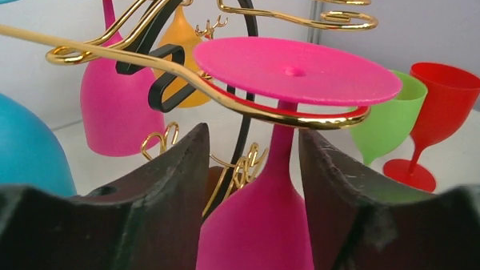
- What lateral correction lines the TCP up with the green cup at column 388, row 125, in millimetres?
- It's 147 millimetres to the right.
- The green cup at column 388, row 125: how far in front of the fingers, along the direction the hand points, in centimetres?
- Approx. 11.1 centimetres.
